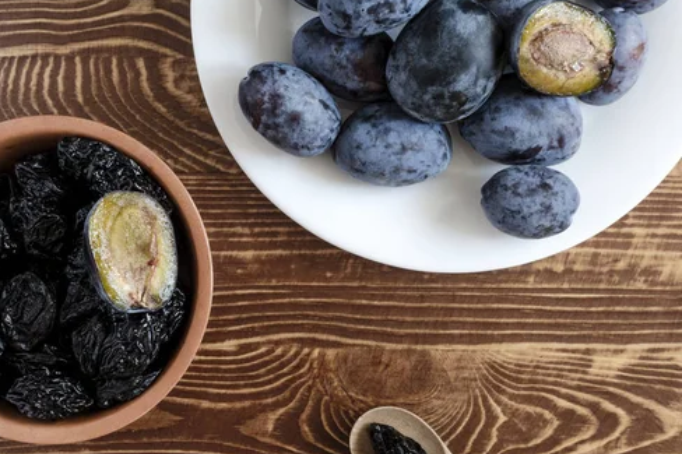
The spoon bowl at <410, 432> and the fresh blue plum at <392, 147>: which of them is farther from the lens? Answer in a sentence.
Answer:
That would be the spoon bowl.
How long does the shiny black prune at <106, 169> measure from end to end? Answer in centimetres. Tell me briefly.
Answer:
4.5 cm or so.
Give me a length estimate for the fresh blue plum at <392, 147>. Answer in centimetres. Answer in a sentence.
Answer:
My estimate is 4.2 cm.
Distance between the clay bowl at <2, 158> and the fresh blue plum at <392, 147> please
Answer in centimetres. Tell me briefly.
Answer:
Approximately 14.4 cm.
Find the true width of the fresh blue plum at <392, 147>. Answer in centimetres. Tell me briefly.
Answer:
3.0 cm, roughly.
